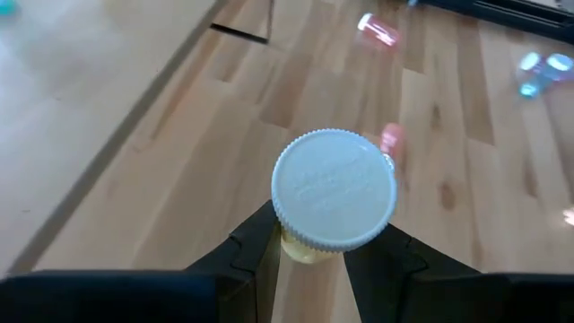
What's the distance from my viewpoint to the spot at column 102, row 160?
About 142 millimeters from the camera.
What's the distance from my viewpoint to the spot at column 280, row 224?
About 89 millimeters from the camera.
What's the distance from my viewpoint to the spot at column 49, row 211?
About 121 millimeters from the camera.
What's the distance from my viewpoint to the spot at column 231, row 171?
About 306 millimeters from the camera.
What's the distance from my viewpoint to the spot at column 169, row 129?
About 322 millimeters from the camera.
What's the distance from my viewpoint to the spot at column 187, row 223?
About 272 millimeters from the camera.
